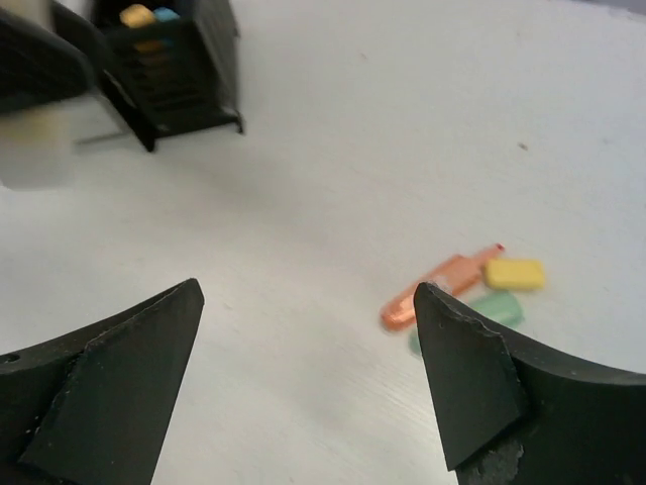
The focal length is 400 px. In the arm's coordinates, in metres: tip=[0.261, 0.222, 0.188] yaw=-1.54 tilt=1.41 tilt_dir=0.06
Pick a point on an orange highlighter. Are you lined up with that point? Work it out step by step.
Orange highlighter: at (459, 273)
Where the gripper would land if it went straight down: (346, 382)
Offset right in the picture ≈ 0.091 m
Offset up in the picture ≈ 0.077 m
Picture right, in the arm's axes = (cos(yaw), sin(yaw)) = (cos(-1.54), sin(-1.54)) = (0.031, -1.000)
Picture up, in the arm's axes = (-sin(yaw), cos(yaw)) = (1.000, 0.031)
Move = offset right * picture right + offset up * picture up = 0.091 * (0.031, -1.000) + 0.077 * (1.000, 0.031) = (0.080, -0.089) m
Target = tip + move = (0.261, 0.222) + (0.080, -0.089) = (0.341, 0.133) m
Distance to move = sqrt(0.080^2 + (-0.089)^2) = 0.120 m
Lined up (within 0.02 m)? 0.120 >= 0.02, so no
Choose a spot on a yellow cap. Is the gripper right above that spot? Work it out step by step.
Yellow cap: at (514, 273)
Where the gripper would land if it went straight down: (346, 382)
Offset right in the picture ≈ 0.131 m
Offset up in the picture ≈ 0.074 m
Picture right, in the arm's axes = (cos(yaw), sin(yaw)) = (cos(-1.54), sin(-1.54)) = (0.031, -1.000)
Picture up, in the arm's axes = (-sin(yaw), cos(yaw)) = (1.000, 0.031)
Move = offset right * picture right + offset up * picture up = 0.131 * (0.031, -1.000) + 0.074 * (1.000, 0.031) = (0.078, -0.129) m
Target = tip + move = (0.261, 0.222) + (0.078, -0.129) = (0.339, 0.093) m
Distance to move = sqrt(0.078^2 + (-0.129)^2) = 0.151 m
Lined up (within 0.02 m)? 0.151 >= 0.02, so no
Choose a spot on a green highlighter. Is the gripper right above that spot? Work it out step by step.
Green highlighter: at (495, 309)
Where the gripper would land if it went straight down: (346, 382)
Offset right in the picture ≈ 0.114 m
Offset up in the picture ≈ 0.048 m
Picture right, in the arm's axes = (cos(yaw), sin(yaw)) = (cos(-1.54), sin(-1.54)) = (0.031, -1.000)
Picture up, in the arm's axes = (-sin(yaw), cos(yaw)) = (1.000, 0.031)
Move = offset right * picture right + offset up * picture up = 0.114 * (0.031, -1.000) + 0.048 * (1.000, 0.031) = (0.052, -0.113) m
Target = tip + move = (0.261, 0.222) + (0.052, -0.113) = (0.313, 0.109) m
Distance to move = sqrt(0.052^2 + (-0.113)^2) = 0.124 m
Lined up (within 0.02 m)? 0.124 >= 0.02, so no
